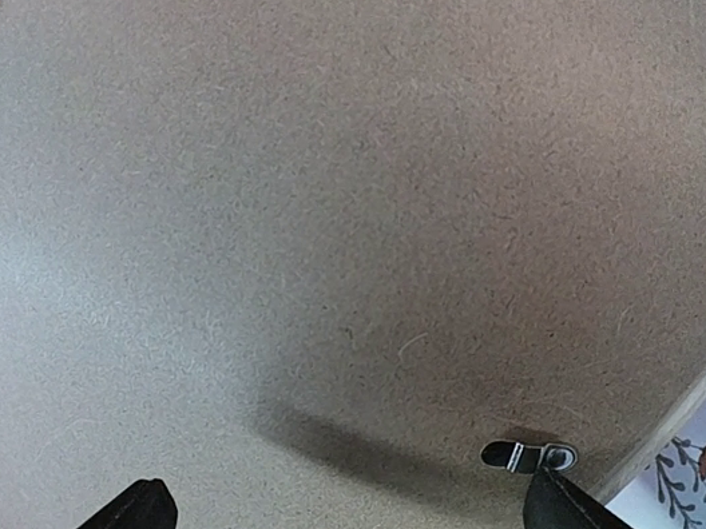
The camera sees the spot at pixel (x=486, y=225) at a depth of 3.8 in.
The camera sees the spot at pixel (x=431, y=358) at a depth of 4.1 in.
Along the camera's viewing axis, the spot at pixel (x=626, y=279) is 3.5 in out.
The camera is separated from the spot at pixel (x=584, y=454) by 3.8 in.
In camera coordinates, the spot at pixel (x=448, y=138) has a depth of 3.9 in.
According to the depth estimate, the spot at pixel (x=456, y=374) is 4.0 in from the camera.
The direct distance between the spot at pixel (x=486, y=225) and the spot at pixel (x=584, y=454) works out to 2.4 in.
